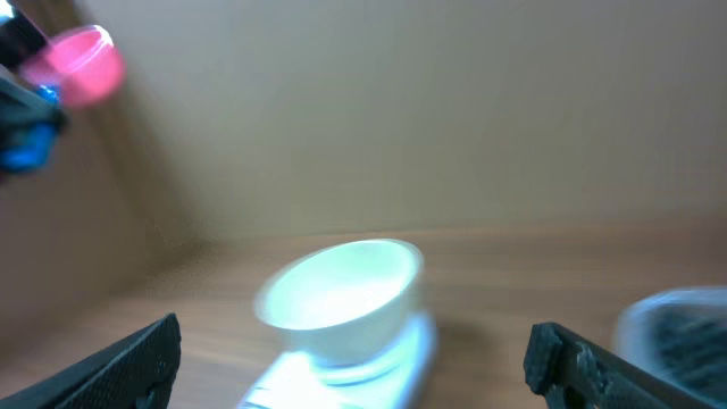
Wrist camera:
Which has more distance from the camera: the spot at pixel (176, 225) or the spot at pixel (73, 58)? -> spot at pixel (176, 225)
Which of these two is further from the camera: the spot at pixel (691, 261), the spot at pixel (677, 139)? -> spot at pixel (677, 139)
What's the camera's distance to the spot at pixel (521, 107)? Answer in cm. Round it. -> 55
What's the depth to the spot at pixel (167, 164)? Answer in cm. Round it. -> 102
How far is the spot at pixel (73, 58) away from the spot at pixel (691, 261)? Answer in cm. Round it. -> 64
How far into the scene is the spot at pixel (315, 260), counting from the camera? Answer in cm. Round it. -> 46
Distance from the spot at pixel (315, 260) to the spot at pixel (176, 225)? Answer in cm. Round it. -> 73
